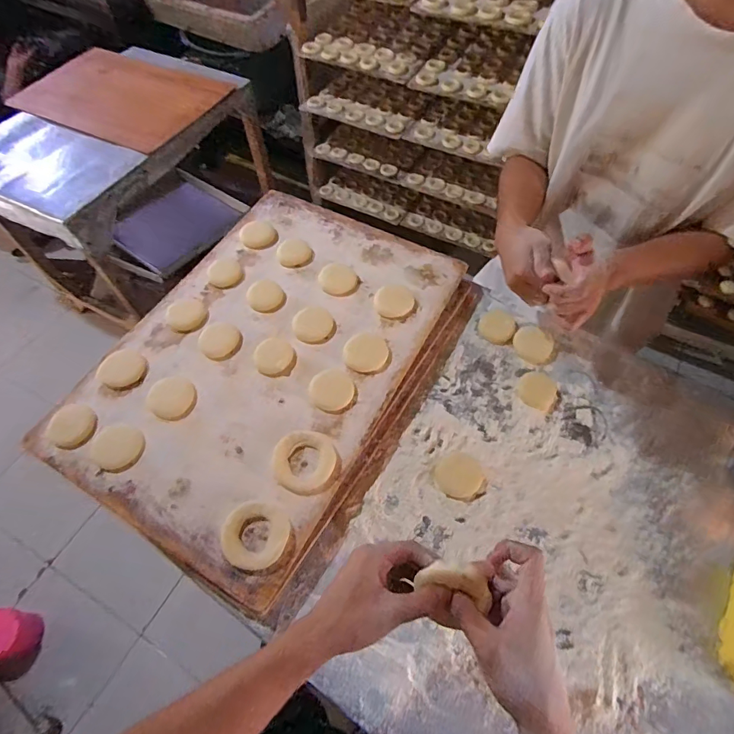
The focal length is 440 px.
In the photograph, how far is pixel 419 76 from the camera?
1.409 meters

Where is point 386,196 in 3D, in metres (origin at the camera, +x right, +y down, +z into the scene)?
(0.085, -0.748, 1.923)

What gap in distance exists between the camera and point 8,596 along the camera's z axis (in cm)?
139.4

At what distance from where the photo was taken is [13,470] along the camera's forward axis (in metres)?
1.578

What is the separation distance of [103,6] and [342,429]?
8.368 feet

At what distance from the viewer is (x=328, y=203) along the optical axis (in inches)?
80.07

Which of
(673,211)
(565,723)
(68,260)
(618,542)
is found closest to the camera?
(565,723)

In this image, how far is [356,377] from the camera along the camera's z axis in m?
0.648

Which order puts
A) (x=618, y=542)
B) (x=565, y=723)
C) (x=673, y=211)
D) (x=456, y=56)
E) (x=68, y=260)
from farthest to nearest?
1. (x=68, y=260)
2. (x=456, y=56)
3. (x=673, y=211)
4. (x=618, y=542)
5. (x=565, y=723)

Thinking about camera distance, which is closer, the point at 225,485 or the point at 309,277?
the point at 225,485

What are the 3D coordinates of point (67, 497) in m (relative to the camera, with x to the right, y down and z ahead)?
(-1.061, 0.463, 1.551)

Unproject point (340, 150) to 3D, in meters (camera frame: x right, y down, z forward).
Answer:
(-0.116, -0.936, 1.891)

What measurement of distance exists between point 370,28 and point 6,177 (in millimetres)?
1325

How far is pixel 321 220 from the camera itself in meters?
0.813

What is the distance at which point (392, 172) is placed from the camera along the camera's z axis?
5.802 feet

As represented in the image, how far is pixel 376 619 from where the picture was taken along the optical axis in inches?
14.84

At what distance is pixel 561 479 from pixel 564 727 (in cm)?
32.7

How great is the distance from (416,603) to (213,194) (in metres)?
2.019

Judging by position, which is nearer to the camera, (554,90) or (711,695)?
(711,695)

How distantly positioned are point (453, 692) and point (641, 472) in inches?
14.96

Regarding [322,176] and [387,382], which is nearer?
[387,382]

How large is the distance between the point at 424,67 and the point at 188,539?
1.538 metres

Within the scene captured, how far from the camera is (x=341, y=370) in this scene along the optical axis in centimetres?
65.6
